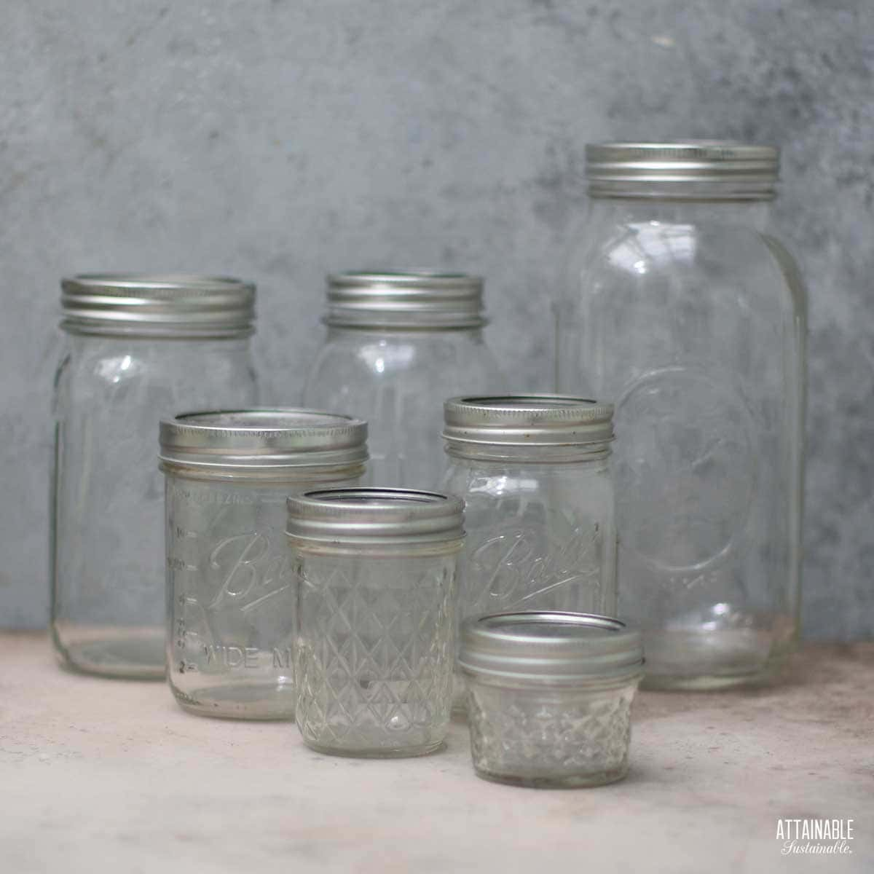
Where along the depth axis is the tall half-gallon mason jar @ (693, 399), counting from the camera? 117.3 cm.
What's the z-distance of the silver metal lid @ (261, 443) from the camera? 107.2 cm.
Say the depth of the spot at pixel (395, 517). 102.3 cm.
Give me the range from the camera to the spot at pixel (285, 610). 109.2 cm.
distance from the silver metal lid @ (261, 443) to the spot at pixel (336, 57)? 27.3 cm.
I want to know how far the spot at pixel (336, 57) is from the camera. 126.8 cm.
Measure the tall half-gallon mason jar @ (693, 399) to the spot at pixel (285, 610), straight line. 21.7 cm.
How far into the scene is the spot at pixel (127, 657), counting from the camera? 119.1 cm.
